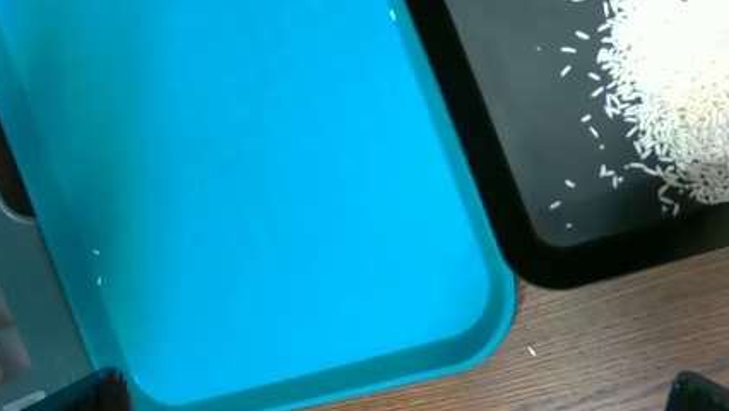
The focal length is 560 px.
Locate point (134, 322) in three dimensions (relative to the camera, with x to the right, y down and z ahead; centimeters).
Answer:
(-16.1, 8.2, 40.0)

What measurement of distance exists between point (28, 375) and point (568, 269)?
0.338 metres

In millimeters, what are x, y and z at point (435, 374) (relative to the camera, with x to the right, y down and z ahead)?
(39, 91, 299)

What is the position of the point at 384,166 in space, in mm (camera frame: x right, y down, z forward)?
(11, -21, 305)

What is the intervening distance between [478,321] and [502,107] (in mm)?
114

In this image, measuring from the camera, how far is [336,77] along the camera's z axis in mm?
308

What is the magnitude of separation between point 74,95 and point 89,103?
0.014 m

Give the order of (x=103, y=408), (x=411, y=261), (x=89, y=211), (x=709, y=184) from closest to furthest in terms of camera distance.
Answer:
(x=103, y=408) → (x=709, y=184) → (x=411, y=261) → (x=89, y=211)

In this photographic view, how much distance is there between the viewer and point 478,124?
27.9cm

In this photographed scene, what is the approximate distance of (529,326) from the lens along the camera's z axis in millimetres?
290

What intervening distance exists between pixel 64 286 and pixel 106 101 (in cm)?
13.4

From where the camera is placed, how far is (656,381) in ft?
0.883

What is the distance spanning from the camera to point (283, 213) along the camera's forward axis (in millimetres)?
336

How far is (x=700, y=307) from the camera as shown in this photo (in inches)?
10.06

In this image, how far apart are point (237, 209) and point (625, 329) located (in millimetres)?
231

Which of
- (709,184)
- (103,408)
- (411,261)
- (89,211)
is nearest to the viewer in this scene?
(103,408)

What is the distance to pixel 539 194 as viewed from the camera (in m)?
0.276

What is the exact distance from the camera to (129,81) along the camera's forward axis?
366 millimetres

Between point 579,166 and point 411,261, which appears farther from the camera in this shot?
point 411,261

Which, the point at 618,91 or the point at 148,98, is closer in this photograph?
the point at 618,91

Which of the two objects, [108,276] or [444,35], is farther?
[108,276]

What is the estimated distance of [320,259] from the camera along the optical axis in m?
0.331

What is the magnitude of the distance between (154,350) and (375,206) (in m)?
0.200
